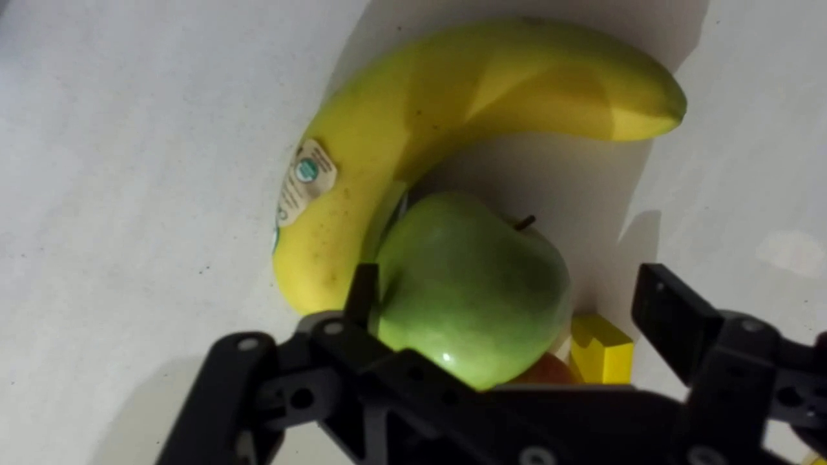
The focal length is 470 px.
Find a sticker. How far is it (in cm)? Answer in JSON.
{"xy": [311, 172], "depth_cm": 15.5}
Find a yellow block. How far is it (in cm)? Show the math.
Location: (601, 344)
Edge pixels: (571, 347), (632, 350)
Size in the image = sqrt((632 - 571)**2 + (350 - 347)**2) = 61 px
Physical size ~ 2.9 cm
Distance from the camera = focal length * physical size / size in the image = 470 * 2.9 / 61 = 22.3 cm
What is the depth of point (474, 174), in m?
0.201
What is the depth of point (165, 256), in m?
0.183
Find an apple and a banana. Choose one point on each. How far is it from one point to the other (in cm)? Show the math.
Apple: at (475, 283), depth ~ 15.4 cm
Banana: at (518, 75), depth ~ 16.1 cm
Gap in the image plane ~ 7.1 cm
Depth gap = 16.1 - 15.4 = 0.7 cm
Total distance = sqrt(gap in the image plane**2 + depth gap**2) = sqrt(7.1**2 + 0.7**2) = 7.1 cm
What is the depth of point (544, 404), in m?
0.092
